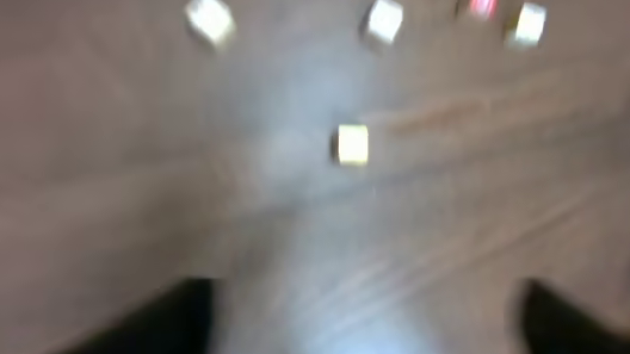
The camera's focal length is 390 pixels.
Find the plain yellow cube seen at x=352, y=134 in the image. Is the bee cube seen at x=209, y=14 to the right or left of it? left
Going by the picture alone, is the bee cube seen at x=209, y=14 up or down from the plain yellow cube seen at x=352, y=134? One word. up
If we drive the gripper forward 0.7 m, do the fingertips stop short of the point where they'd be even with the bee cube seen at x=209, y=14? no
